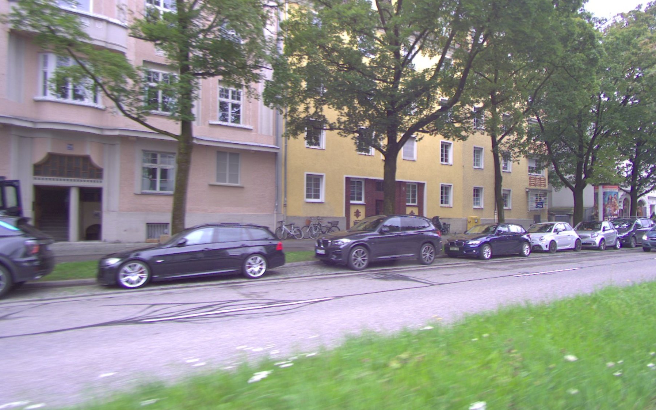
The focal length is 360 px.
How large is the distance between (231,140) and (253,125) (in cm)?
160

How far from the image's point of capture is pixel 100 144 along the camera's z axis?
645 inches

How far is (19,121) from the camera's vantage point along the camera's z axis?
14.5 metres

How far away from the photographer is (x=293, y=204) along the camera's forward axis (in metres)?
20.7

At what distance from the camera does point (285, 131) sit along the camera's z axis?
1754 centimetres

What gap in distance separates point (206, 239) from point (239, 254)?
116cm

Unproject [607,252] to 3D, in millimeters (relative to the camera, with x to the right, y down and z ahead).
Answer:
(12403, 2026, 15712)

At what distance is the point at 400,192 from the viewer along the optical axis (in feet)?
81.5

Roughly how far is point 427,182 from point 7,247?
76.1 feet

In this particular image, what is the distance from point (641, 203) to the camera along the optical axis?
40.6m

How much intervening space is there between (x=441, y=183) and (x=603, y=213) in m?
11.1

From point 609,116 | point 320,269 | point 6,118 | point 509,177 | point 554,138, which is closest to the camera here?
point 320,269

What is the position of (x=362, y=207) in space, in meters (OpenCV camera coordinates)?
(2.27, 0.13, 23.30)

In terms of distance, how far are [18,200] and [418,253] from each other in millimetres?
14393

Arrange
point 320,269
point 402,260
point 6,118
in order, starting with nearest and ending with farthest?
1. point 320,269
2. point 402,260
3. point 6,118

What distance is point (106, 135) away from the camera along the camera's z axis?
16385mm

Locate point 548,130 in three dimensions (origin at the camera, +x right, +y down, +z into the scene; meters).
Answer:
(13.83, -4.48, 22.31)

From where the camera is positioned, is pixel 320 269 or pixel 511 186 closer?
pixel 320 269

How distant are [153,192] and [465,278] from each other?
14.5 metres

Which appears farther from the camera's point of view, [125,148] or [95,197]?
[95,197]

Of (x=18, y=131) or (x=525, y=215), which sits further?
(x=525, y=215)

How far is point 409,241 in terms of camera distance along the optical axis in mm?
11887

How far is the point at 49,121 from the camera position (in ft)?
48.6
